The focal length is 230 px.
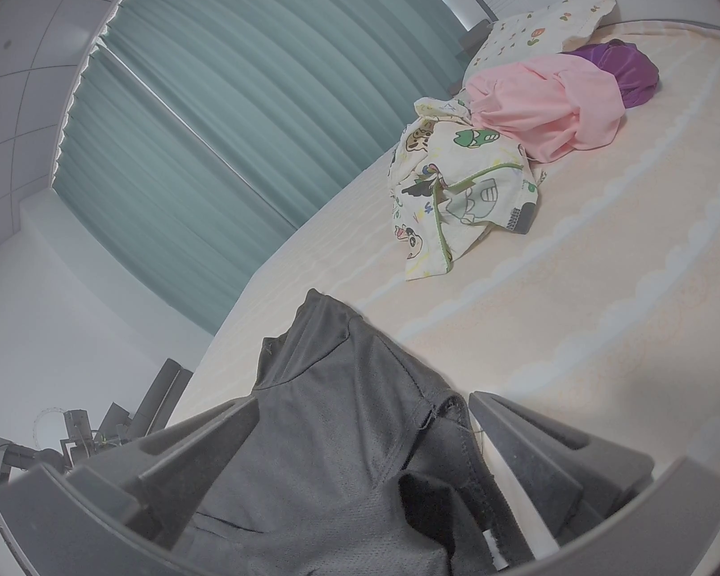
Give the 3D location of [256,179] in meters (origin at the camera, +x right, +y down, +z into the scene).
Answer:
(-0.708, -0.738, 1.414)

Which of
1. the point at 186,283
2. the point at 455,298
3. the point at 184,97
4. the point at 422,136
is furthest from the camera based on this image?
the point at 186,283

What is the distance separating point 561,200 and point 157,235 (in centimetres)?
238.7

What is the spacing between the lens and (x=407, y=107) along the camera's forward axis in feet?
3.91

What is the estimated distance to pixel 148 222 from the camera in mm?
1469

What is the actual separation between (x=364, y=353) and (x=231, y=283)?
6.884 ft

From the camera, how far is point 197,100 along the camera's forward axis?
1.04 m

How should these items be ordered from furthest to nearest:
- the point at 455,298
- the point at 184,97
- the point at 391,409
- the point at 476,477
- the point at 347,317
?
1. the point at 184,97
2. the point at 347,317
3. the point at 455,298
4. the point at 391,409
5. the point at 476,477

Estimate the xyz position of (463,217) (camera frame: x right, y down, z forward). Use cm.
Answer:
(9.1, -6.1, 18.9)

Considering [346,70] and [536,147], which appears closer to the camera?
[536,147]

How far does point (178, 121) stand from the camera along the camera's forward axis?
109.4 cm

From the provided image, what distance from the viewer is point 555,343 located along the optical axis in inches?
3.91

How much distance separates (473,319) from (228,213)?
1854 mm

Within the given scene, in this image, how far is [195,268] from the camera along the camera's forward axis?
178.4 centimetres

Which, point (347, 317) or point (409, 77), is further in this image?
point (409, 77)

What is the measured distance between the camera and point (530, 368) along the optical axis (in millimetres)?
102

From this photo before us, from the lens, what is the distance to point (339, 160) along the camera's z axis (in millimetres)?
1368

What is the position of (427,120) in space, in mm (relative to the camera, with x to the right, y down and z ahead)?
(89, -216, 254)

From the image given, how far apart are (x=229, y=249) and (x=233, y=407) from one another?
1.98 m

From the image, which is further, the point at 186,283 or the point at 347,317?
the point at 186,283

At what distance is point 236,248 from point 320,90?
1307 millimetres

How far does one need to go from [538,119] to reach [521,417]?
0.838 feet

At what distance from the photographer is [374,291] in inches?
10.30
